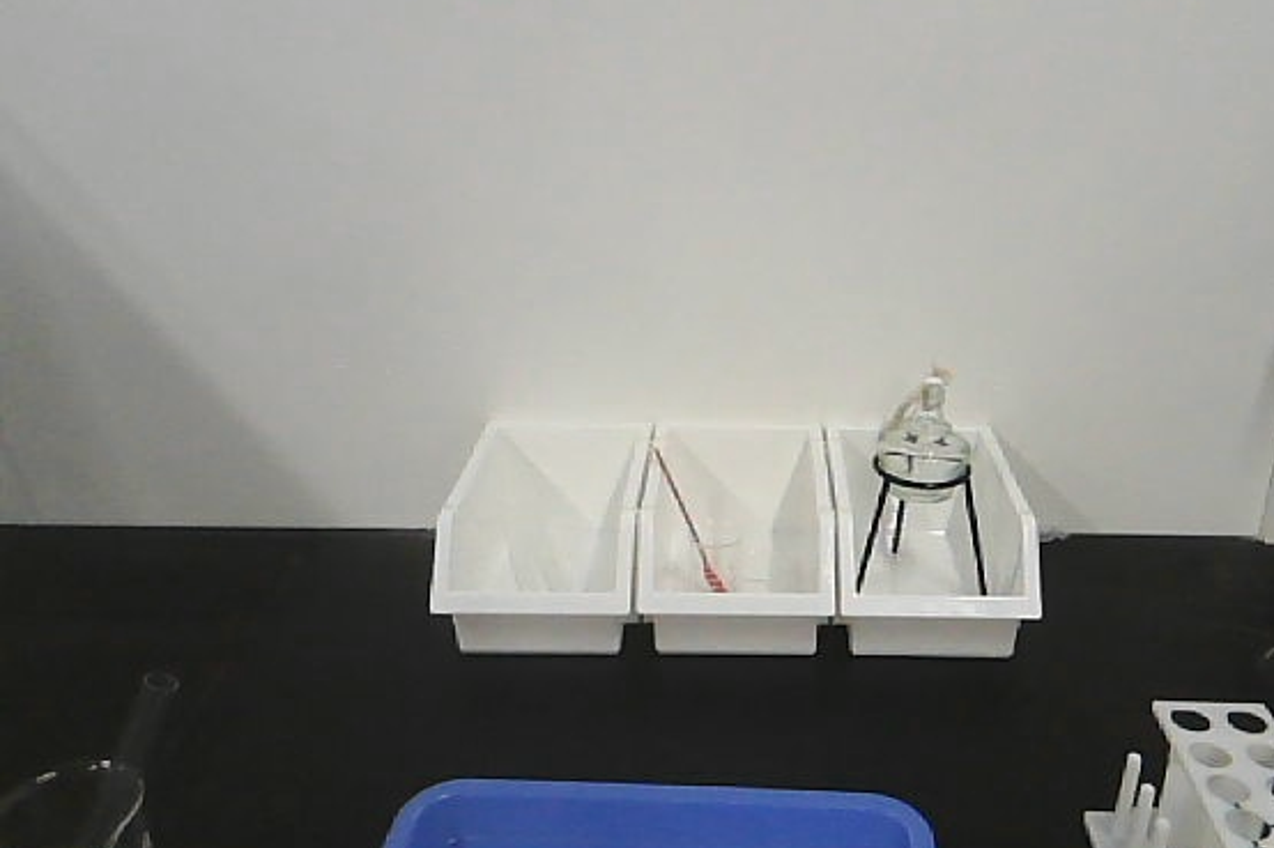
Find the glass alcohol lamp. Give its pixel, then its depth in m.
(930, 458), 0.947 m
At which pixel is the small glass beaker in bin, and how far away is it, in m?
(718, 548), 1.044 m
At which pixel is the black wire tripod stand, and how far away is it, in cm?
(983, 577), 99.4 cm
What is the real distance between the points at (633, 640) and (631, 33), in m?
0.492
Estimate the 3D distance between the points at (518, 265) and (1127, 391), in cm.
56.4
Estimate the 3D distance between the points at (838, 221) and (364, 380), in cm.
45.6
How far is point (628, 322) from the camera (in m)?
1.017
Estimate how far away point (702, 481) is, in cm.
106.8
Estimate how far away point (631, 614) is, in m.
0.877
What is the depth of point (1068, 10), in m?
0.908
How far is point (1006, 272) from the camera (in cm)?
98.8
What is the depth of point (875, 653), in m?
0.900
